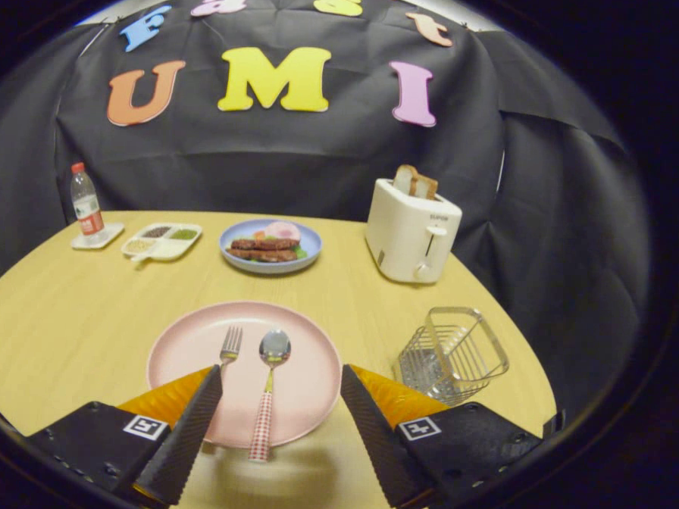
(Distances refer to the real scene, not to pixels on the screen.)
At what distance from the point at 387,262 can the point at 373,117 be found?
22.19 inches

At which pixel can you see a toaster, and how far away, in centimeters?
[411, 230], 38.8 centimeters

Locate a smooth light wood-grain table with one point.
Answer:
[64, 318]

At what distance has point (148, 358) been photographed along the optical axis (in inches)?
6.35

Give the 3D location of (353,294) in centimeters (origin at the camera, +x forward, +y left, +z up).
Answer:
(38.9, -2.4, -7.3)

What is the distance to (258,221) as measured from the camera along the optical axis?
52.4 centimetres

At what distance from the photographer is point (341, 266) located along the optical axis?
18.25 inches

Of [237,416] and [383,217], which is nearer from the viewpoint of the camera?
[237,416]

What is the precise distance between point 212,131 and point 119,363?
29.00 inches

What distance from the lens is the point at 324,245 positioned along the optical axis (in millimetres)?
535

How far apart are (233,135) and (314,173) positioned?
0.950 ft

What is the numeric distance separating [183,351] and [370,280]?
0.33 metres

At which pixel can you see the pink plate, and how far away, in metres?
(193,348), 0.216 metres

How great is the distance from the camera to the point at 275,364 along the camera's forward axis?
23.0 cm

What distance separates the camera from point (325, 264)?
461 mm

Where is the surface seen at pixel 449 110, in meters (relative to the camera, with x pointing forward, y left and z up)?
(0.673, -0.442, 0.597)

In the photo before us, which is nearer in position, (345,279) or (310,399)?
(310,399)

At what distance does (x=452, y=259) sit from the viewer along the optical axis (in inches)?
22.82

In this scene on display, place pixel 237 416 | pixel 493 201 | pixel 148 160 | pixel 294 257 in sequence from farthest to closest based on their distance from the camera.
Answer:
pixel 493 201
pixel 148 160
pixel 294 257
pixel 237 416

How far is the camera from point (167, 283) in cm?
32.0
